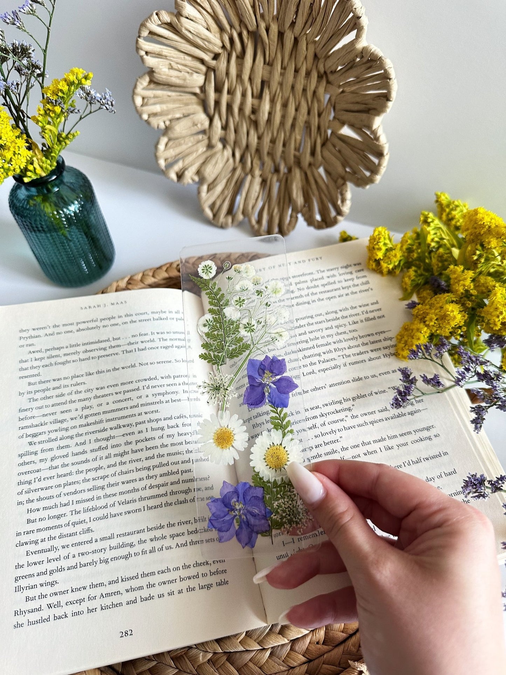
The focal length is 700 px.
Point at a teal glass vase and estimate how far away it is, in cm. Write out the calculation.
Pixel: (63, 225)
Edge pixels: (38, 178), (91, 282)
Apparent size = √((91 − 38)² + (282 − 178)²) = 117 px
Real size ≈ 9.5 cm
Distance = focal length × real size / apparent size = 700 × 9.5 / 117 = 56.8 cm
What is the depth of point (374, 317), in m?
0.57
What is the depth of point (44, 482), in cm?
49.3
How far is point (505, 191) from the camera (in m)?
0.59
